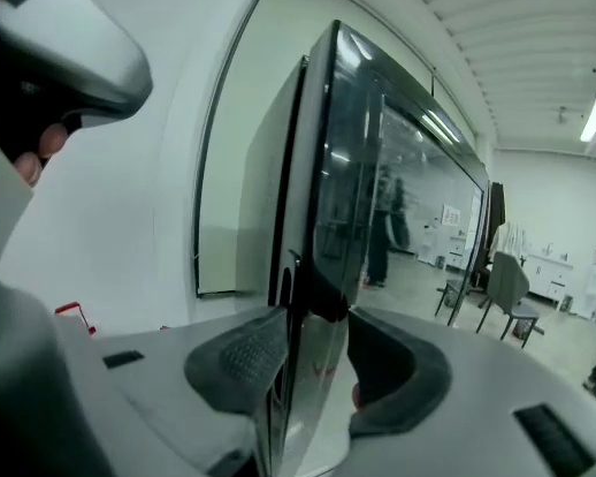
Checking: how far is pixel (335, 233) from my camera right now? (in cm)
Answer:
9.7
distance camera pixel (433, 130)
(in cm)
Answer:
10.9
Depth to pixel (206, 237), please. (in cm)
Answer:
69.7
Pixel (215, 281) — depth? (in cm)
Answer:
75.5
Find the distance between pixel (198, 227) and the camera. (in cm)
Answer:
66.9
